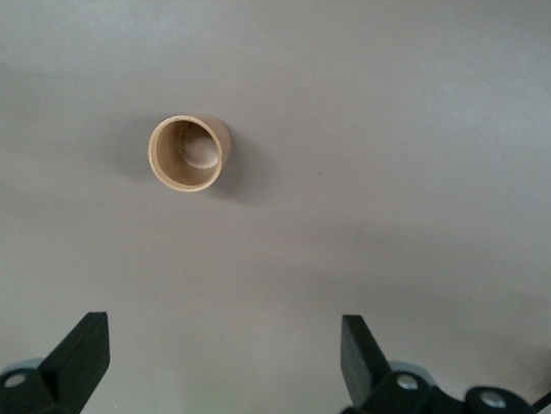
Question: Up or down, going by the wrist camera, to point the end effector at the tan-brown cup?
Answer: up

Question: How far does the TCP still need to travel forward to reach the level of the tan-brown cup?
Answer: approx. 0.376 metres

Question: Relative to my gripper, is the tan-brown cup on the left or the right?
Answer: left

